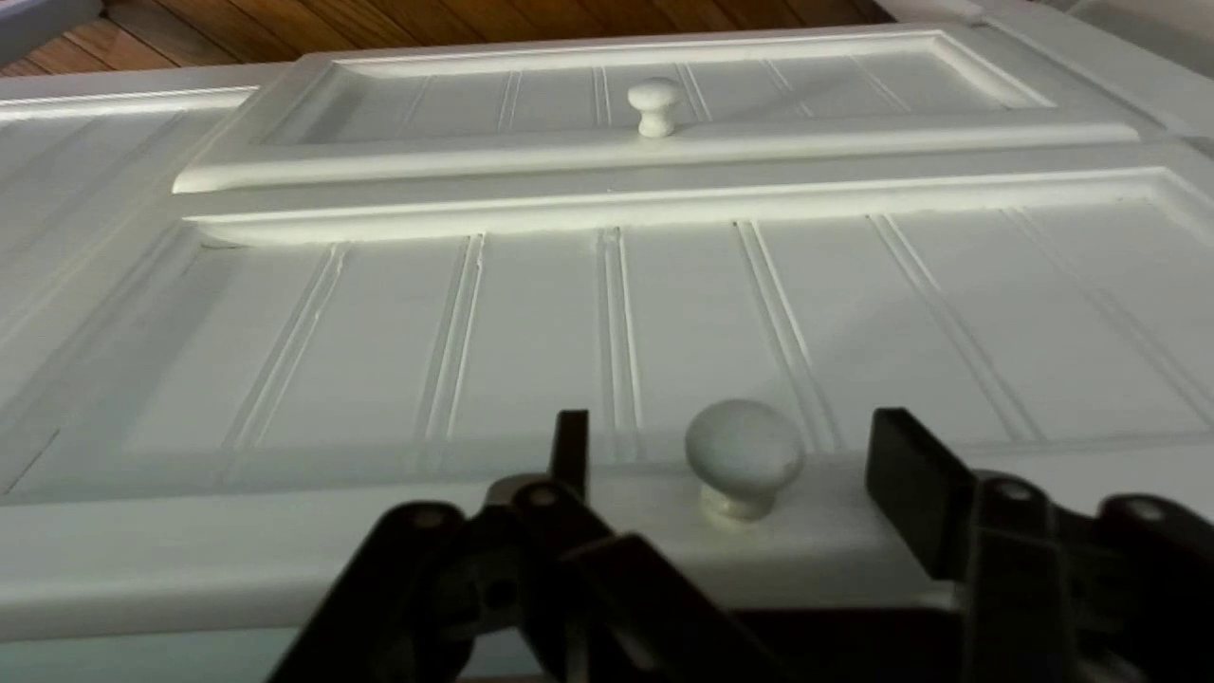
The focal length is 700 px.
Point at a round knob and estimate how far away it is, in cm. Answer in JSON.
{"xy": [744, 450], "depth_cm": 16.2}
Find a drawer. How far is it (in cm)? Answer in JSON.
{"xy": [541, 333], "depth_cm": 24.5}
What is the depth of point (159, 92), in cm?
50.7
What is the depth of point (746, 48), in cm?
50.7
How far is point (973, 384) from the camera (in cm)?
21.4
